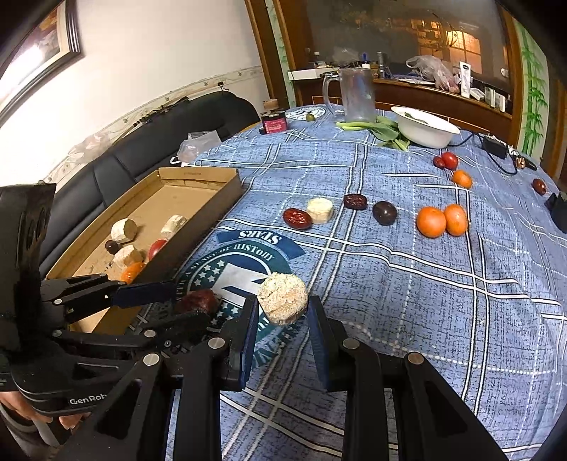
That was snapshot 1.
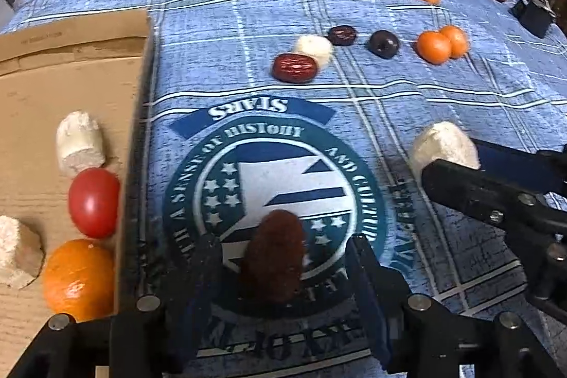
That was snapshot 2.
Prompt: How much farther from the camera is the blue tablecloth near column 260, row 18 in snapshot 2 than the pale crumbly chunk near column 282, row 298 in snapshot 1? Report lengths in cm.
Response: 15.0 cm.

